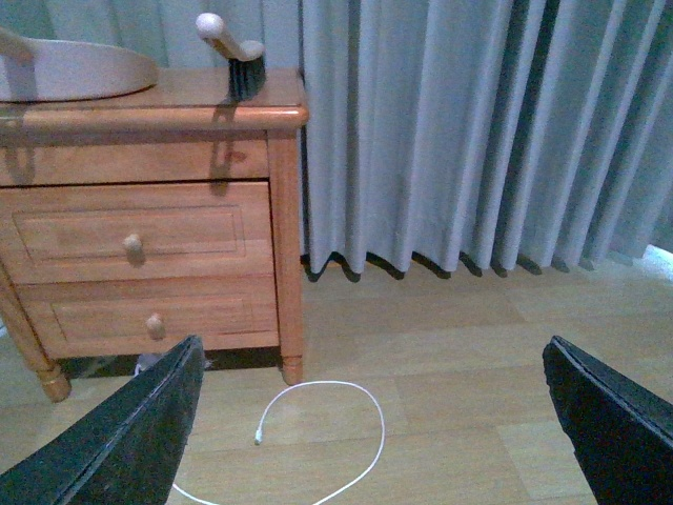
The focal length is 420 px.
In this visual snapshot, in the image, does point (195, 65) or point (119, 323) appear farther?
point (195, 65)

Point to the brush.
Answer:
(232, 58)

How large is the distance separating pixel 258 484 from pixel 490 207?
73.6cm

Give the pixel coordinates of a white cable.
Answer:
(382, 429)

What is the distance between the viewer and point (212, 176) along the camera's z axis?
547 mm

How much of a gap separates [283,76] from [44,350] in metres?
0.605

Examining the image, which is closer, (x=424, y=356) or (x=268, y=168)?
(x=268, y=168)

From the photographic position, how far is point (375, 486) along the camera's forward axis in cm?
63.5

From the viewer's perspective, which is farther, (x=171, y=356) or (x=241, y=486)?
(x=241, y=486)

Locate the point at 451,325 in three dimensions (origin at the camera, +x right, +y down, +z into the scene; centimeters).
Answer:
(27.0, 16.0, 97.8)

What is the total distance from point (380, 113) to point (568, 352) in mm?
835

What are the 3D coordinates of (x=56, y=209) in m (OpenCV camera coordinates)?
(-0.370, -0.063, 0.548)

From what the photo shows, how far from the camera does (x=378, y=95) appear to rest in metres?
0.840

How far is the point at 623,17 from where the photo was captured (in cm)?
80.0

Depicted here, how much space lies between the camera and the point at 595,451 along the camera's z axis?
0.274ft

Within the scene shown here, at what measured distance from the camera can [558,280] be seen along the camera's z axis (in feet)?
3.686

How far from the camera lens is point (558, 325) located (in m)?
0.978

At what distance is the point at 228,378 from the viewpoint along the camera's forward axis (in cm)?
81.6

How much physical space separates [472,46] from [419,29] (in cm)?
11.0
